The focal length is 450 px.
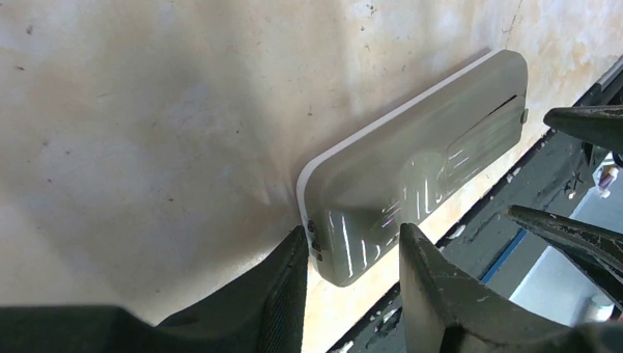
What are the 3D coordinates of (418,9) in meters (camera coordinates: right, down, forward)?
(0.039, -0.060, 0.159)

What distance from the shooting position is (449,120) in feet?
0.543

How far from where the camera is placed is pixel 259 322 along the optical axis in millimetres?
74

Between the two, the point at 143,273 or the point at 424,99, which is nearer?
the point at 143,273

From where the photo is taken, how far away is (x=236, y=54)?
0.117 meters

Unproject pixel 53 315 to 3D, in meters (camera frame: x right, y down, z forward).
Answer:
(-0.019, 0.010, 0.036)

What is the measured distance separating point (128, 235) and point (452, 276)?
0.078 meters

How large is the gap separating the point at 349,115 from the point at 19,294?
0.102m

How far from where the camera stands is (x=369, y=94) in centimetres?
15.6

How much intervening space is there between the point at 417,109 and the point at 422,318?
0.088 metres

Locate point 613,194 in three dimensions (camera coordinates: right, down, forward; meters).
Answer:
(0.362, 0.022, 0.500)

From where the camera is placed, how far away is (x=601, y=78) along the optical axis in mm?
345

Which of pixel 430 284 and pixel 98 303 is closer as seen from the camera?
pixel 430 284

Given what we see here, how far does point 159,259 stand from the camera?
0.122 metres

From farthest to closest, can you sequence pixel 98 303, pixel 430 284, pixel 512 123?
pixel 512 123 → pixel 98 303 → pixel 430 284

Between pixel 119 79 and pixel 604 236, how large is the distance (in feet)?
0.528

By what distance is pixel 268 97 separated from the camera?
12.8cm

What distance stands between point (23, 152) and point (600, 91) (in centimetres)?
38.9

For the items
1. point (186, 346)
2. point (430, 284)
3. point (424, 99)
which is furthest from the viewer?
point (424, 99)

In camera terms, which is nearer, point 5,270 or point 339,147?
point 5,270

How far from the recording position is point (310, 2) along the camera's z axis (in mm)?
127

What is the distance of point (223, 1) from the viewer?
4.33 inches
